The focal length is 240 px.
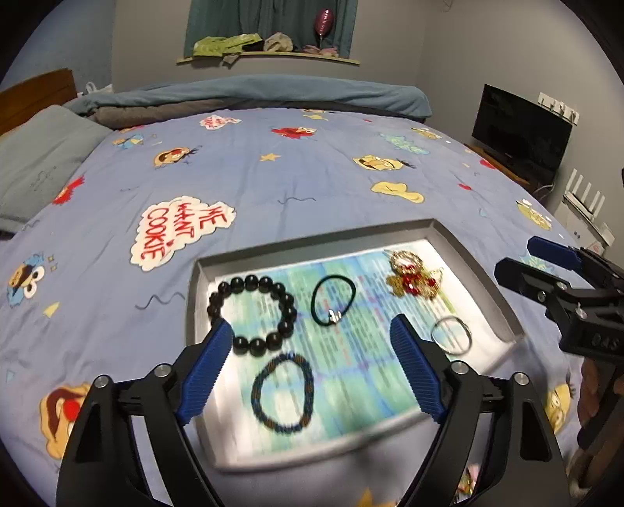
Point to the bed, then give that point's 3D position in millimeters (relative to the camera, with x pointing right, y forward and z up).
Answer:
(273,176), at (-70, 414, 148)

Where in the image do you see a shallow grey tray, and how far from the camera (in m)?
[480,273], 0.226 m

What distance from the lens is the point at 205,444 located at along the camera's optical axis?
10.9 cm

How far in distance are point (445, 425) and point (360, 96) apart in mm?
1197

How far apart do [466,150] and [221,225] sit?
931 millimetres

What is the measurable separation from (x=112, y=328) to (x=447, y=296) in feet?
1.198

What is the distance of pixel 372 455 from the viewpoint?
128 millimetres

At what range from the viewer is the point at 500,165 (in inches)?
41.93

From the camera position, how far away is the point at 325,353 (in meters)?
0.193

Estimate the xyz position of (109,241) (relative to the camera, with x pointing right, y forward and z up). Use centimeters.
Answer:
(-29.6, 25.7, 2.4)

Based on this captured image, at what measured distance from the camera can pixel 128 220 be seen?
0.293 meters

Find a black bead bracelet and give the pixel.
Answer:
(252, 314)

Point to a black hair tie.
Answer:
[334,299]

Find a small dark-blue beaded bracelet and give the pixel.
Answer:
(284, 392)

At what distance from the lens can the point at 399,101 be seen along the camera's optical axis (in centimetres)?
94.4

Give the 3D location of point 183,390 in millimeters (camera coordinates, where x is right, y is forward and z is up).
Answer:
(-43, 63, -44)

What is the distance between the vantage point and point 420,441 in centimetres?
13.2

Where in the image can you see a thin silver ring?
(451,334)

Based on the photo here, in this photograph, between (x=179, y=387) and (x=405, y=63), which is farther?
(x=405, y=63)

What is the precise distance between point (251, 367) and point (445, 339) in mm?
184

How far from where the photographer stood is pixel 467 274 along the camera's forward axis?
24.4 centimetres

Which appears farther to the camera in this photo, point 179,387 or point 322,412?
point 322,412

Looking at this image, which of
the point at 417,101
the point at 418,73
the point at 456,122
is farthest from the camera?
the point at 418,73
